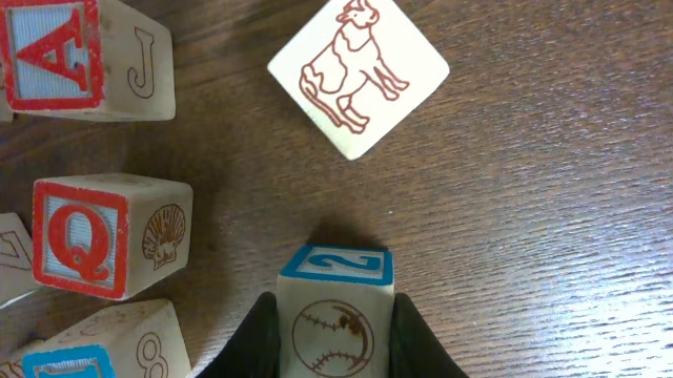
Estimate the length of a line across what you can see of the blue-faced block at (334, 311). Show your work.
Physical size: about 2.7 cm
Edges: (279, 311), (391, 311)
Size in pixels = 391 - 279 = 112 px
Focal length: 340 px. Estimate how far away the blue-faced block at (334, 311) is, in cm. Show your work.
Distance from the camera = focal length * physical size / size in pixels = 340 * 2.7 / 112 = 8.2 cm
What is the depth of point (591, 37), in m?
0.10
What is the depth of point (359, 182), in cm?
11.1
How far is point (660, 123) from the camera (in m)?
0.10
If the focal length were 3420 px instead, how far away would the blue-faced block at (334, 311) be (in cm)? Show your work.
Distance from the camera = focal length * physical size / size in pixels = 3420 * 2.7 / 112 = 82.4 cm
